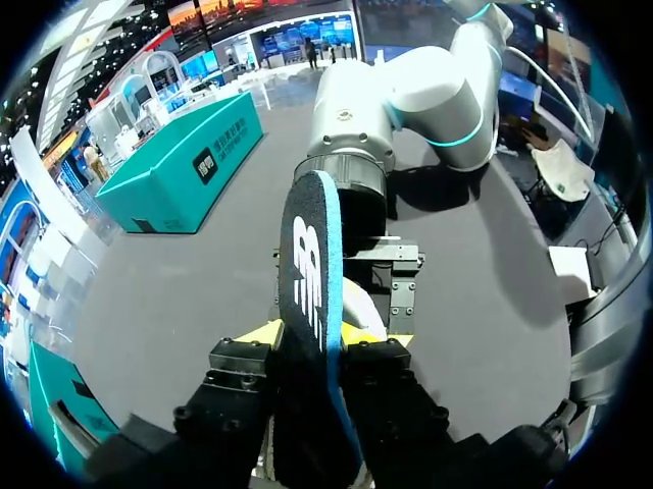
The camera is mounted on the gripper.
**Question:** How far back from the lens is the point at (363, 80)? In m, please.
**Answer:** 0.203

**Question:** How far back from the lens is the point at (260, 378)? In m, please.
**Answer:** 0.070

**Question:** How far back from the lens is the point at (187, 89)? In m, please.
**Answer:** 3.620

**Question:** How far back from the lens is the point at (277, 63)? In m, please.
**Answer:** 4.720

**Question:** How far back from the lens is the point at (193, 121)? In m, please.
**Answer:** 0.506

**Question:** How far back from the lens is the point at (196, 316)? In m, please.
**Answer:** 0.242

